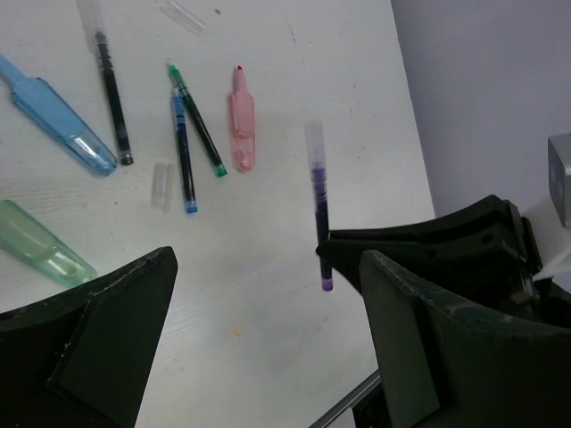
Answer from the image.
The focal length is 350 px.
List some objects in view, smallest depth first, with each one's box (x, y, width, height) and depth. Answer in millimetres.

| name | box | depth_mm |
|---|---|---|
| clear plastic pen cap | [0, 200, 96, 87] | 240 |
| blue marker pen | [0, 54, 117, 122] | 252 |
| clear plastic pen cap | [151, 163, 23, 50] | 321 |
| blue marker pen | [173, 88, 24, 125] | 330 |
| green marker pen | [167, 61, 60, 116] | 351 |
| pink highlighter | [230, 65, 25, 106] | 373 |

